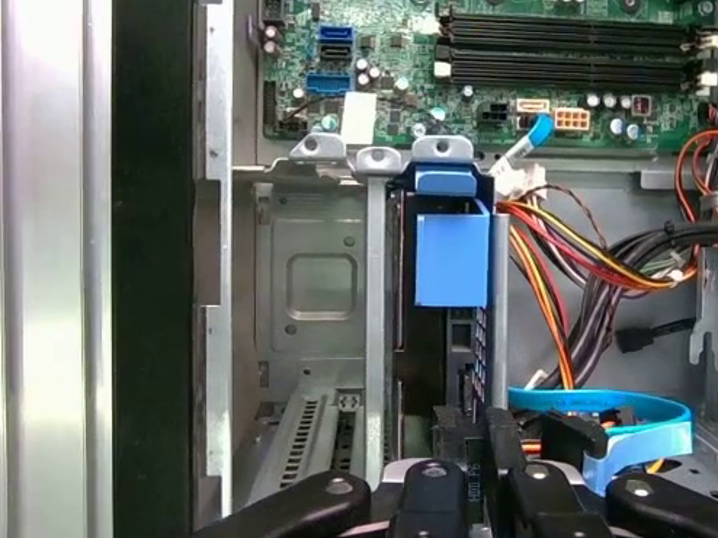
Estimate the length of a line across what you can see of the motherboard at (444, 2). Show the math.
Physical span ≈ 24.0 cm
Edge pixels: (262, 2), (714, 2)
Span in pixels = 714 - 262 = 452 px
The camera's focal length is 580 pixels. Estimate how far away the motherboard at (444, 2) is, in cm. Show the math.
Depth = focal length * physical span / span in pixels = 580 * 24.0 / 452 = 30.8 cm
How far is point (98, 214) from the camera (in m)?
0.135
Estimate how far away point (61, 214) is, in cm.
13.3
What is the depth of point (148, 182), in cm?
13.7
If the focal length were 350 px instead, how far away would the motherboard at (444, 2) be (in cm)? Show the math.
Depth = focal length * physical span / span in pixels = 350 * 24.0 / 452 = 18.6 cm
